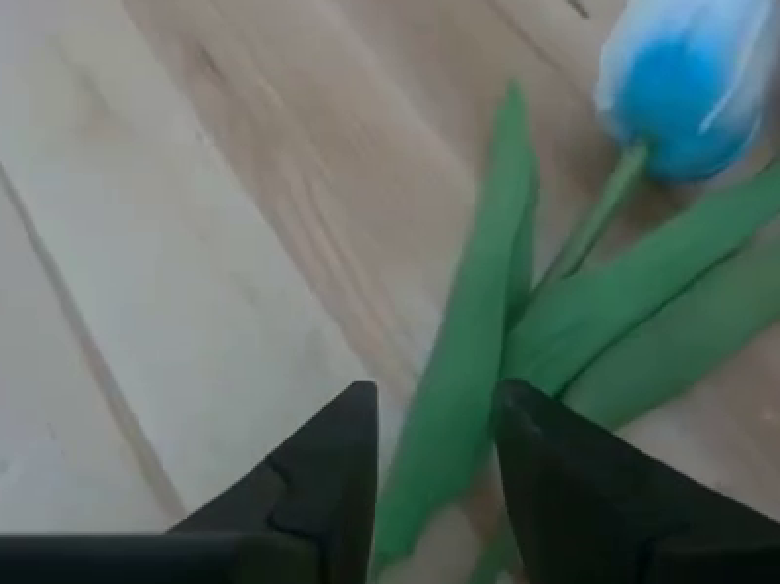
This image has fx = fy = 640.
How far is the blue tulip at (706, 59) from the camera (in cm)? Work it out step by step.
True span ≈ 3.0 cm
Edges: (612, 36), (770, 75)
Span in the image = √((770 - 612)² + (75 - 36)²) = 163 px
Distance from the camera = focal length · true span / span in the image = 640 · 3.0 / 163 = 11.8 cm
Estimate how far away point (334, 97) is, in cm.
15.1
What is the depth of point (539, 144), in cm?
14.6
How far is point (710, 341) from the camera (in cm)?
12.3
